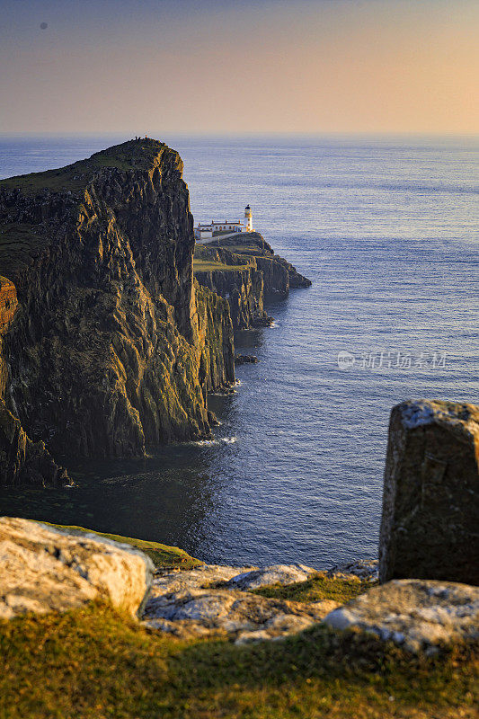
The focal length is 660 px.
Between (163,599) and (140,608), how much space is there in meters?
5.11

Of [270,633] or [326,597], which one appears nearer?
[270,633]

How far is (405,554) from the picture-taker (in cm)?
2470

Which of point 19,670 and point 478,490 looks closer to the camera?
point 19,670

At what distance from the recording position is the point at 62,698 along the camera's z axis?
61.2 feet

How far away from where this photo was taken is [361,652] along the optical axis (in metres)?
19.2

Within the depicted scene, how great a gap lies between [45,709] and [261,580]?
23.5 metres

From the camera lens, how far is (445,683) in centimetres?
1836

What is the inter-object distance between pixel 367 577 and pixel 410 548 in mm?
18875

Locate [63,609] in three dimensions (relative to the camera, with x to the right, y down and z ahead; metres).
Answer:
(-5.86, 8.33, 21.98)

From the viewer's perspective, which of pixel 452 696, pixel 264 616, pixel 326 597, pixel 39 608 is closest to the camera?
pixel 452 696

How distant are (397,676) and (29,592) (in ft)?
40.1

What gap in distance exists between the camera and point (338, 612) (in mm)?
20469

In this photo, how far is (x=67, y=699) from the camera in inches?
733

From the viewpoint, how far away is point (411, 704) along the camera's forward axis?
17.9 m

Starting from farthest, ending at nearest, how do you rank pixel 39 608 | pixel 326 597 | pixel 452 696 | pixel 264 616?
pixel 326 597, pixel 264 616, pixel 39 608, pixel 452 696

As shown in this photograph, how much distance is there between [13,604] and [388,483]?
14.2m

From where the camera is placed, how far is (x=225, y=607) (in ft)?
93.6

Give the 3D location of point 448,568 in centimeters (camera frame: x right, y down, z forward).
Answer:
(770, 769, 2430)

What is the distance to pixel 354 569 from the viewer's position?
43.7 m

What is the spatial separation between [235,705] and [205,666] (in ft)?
7.34

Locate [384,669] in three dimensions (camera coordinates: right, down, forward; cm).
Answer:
(411, 880, 1878)

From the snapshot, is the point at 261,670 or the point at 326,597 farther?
the point at 326,597
